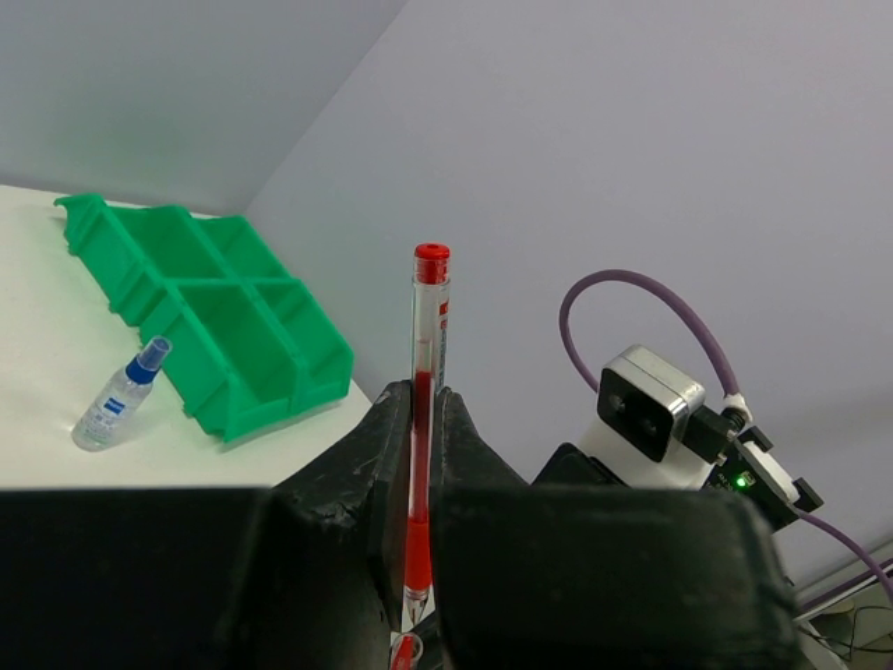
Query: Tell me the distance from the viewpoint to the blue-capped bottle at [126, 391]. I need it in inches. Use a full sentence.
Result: The blue-capped bottle at [126, 391] lies at roughly 17.6 in from the camera.
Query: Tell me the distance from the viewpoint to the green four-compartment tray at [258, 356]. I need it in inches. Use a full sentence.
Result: The green four-compartment tray at [258, 356] lies at roughly 26.5 in from the camera.
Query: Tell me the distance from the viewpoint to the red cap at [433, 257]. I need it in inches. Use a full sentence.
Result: The red cap at [433, 257] lies at roughly 4.1 in from the camera.
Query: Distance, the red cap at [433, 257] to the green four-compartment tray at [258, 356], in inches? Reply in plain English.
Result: Straight-line distance, the red cap at [433, 257] to the green four-compartment tray at [258, 356]: 24.2 in.
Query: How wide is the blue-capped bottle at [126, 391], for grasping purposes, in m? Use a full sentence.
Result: For the blue-capped bottle at [126, 391], the width is 0.028 m.
